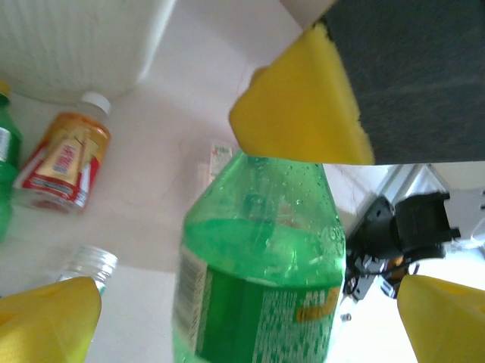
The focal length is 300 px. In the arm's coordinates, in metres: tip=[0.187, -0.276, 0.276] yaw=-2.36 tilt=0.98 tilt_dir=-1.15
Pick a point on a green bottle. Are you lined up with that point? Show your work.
Green bottle: pixel (261, 270)
Spot straight below the gripper: (247, 291)
Gap right in the image ≈ -0.004 m
Gap up in the image ≈ 0.005 m
Image right, in the arm's axes = (cos(yaw), sin(yaw)) = (cos(-2.36), sin(-2.36)) = (-0.710, -0.704)
Image up, in the arm's axes = (-sin(yaw), cos(yaw)) = (0.704, -0.710)
Move = gap right * image right + gap up * image up = -0.004 * (-0.710, -0.704) + 0.005 * (0.704, -0.710) = (0.006, -0.001) m
Goal = tip + move = (0.187, -0.276) + (0.006, -0.001) = (0.193, -0.277) m
Length of the move = sqrt(0.006^2 + (-0.001)^2) = 0.006 m
Lined up (within 0.02 m)? 0.006 < 0.02, so yes
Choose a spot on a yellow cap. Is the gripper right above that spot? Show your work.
Yellow cap: pixel (4, 86)
Spot straight below the gripper: (247, 291)
Gap right in the image ≈ -0.156 m
Gap up in the image ≈ 0.204 m
Image right, in the arm's axes = (cos(yaw), sin(yaw)) = (cos(-2.36), sin(-2.36)) = (-0.710, -0.704)
Image up, in the arm's axes = (-sin(yaw), cos(yaw)) = (0.704, -0.710)
Move = gap right * image right + gap up * image up = -0.156 * (-0.710, -0.704) + 0.204 * (0.704, -0.710) = (0.254, -0.035) m
Goal = tip + move = (0.187, -0.276) + (0.254, -0.035) = (0.441, -0.311) m
Length of the move = sqrt(0.254^2 + (-0.035)^2) = 0.256 m
Lined up (within 0.02 m)? 0.256 >= 0.02, so no
